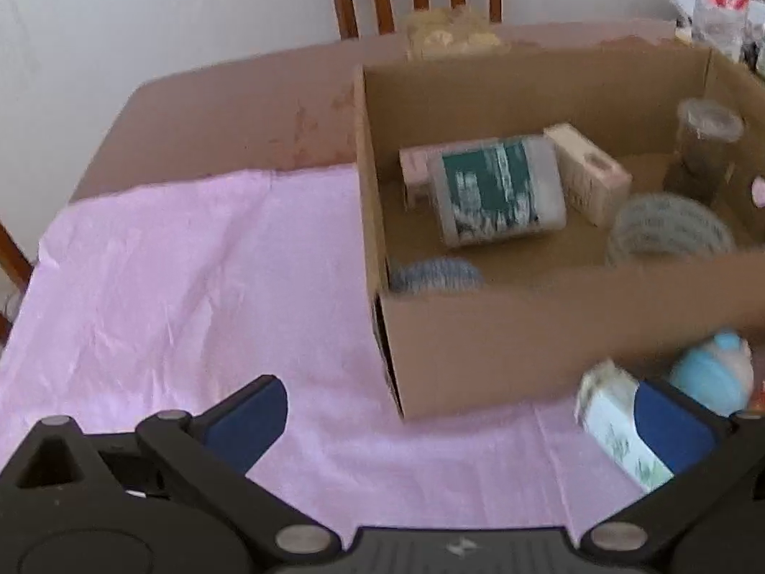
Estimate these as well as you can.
Out of the white-green carton at column 612, row 418 and the cream carton at column 594, row 174, closest to the camera is the white-green carton.
The estimated width of the green-labelled pack at column 497, row 192 is 8.3 cm.
The 3D distance between the blue-white toy at column 716, row 372 and the open cardboard box at column 540, row 339 comes to 9.5 cm.
